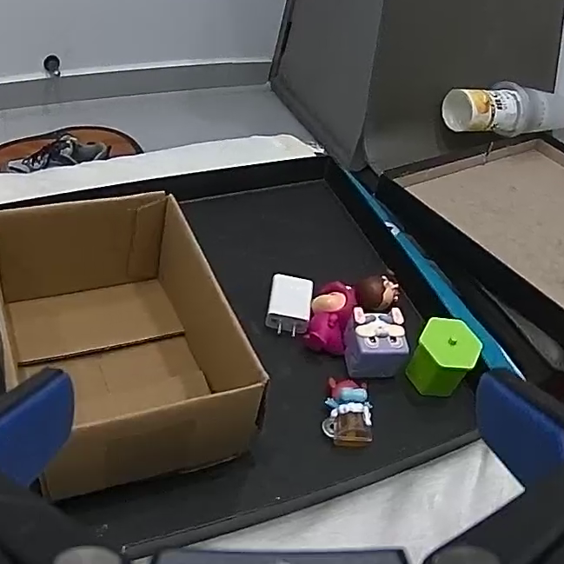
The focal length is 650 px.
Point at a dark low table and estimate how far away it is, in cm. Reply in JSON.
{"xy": [547, 233], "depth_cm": 79.5}
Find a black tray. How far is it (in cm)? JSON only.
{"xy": [355, 242], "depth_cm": 66.6}
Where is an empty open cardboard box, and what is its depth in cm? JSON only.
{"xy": [112, 337], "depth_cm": 50.8}
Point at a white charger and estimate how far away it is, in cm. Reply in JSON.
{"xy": [290, 302], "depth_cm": 56.3}
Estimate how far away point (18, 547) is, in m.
0.061
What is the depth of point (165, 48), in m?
1.694
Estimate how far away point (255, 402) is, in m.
0.402
